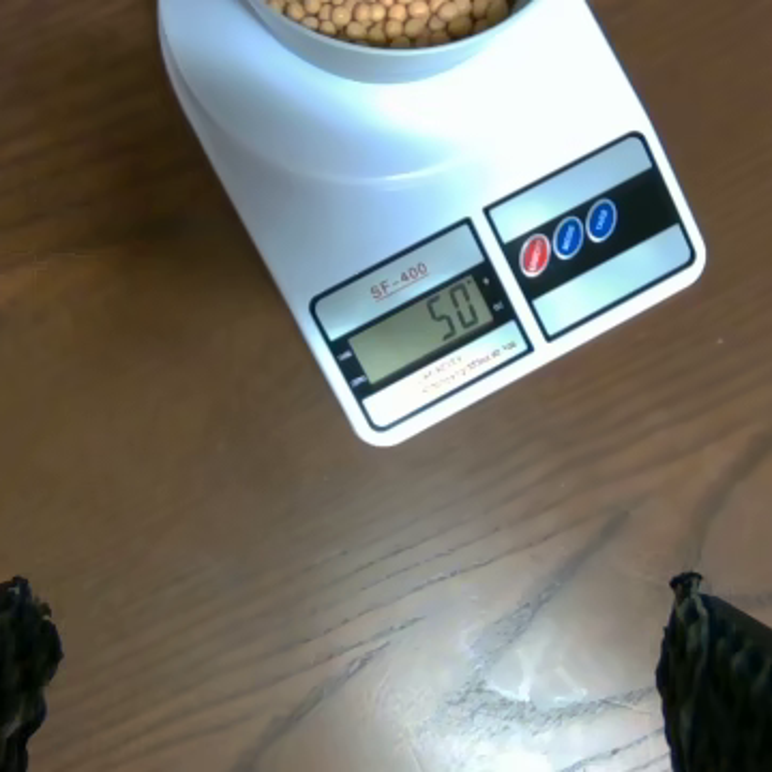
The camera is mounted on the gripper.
(1) Need depth of the display from the camera. Reply in plain English.
Solution: That's 25.7 cm.
(2) TCP to the scale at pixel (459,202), side/vertical/depth components? Reply in plain English.
Solution: Shift 3.5 cm right, 2.1 cm up and 18.7 cm forward.
(3) Is the display sitting left or right of the fingertips? Reply in plain English.
Solution: Right, I think.
